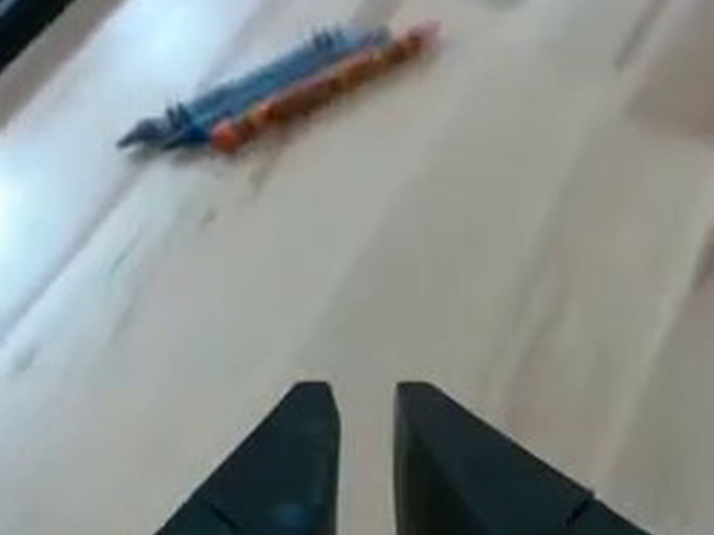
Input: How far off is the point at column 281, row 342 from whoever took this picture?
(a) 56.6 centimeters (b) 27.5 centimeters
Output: b
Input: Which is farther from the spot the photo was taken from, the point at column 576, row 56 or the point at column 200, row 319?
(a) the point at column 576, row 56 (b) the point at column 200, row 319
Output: a
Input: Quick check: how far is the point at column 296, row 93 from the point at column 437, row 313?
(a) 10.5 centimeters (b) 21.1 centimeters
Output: a
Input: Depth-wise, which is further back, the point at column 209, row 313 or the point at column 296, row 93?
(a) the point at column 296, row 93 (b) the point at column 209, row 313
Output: a
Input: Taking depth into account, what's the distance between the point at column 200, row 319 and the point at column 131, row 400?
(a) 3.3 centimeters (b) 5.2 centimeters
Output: a
